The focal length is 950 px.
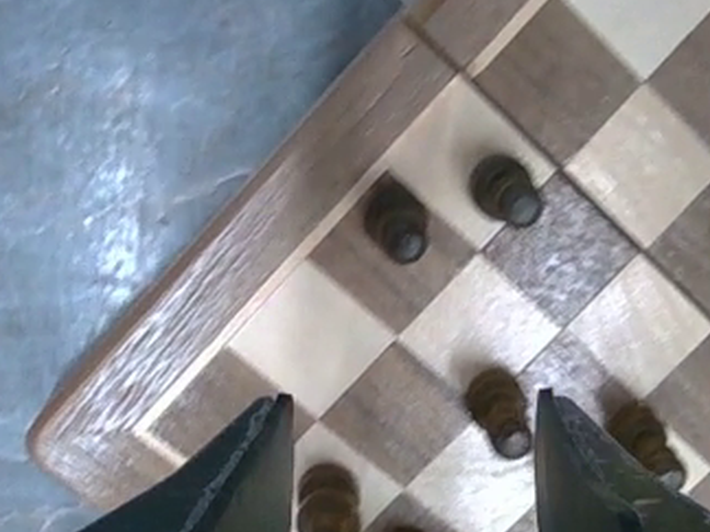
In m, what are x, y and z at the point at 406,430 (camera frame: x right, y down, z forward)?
(0.014, 0.043, 0.245)

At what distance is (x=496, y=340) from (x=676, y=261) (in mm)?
50

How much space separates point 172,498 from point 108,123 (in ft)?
0.536

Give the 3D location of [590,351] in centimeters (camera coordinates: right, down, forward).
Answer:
(6.1, 2.2, 24.1)

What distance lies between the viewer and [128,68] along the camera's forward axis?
0.244 meters

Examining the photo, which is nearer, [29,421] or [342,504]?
[342,504]

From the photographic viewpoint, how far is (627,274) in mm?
236

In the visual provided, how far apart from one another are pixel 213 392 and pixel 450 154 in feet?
0.274

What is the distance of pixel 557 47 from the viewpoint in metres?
0.221

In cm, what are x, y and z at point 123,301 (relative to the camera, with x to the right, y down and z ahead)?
(-6.1, 1.0, 25.9)

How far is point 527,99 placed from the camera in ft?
0.735

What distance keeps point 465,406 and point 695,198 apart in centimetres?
7.8

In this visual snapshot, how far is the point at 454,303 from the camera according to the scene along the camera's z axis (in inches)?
9.29

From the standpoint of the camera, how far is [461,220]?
0.757ft

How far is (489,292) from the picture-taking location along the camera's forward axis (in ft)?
0.774

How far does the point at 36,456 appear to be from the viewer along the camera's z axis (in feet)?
0.796

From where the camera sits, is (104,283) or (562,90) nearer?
(562,90)

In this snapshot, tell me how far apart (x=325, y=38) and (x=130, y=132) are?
0.055m

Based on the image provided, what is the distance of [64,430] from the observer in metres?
0.241
